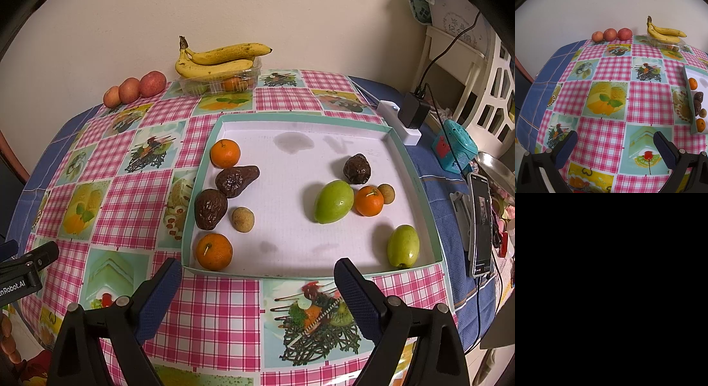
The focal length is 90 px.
Q: Not the pixel distance, the real one: how far is the counter seen at [613, 95] from the blue checked cloth seen at [539, 92] (inches)? Just the number.
A: 14.8
Q: How distant is point [560, 44] from point [582, 164] (inches)? Just the number.
A: 31.2
Q: Estimate how far from the lens point [627, 71] is. I need it in inches. Just the number.
A: 11.5
Q: Which would the camera see as farther away: the counter seen at [613, 95] or the blue checked cloth seen at [539, 92]?
A: blue checked cloth
Q: How much distance separates the camera from point [560, 44] (inches)? Just the number.
A: 22.5
